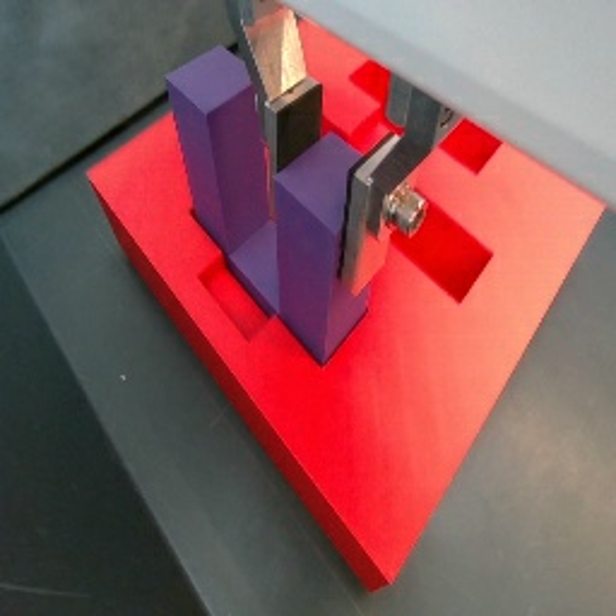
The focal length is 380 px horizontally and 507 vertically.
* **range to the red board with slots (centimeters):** 15.9
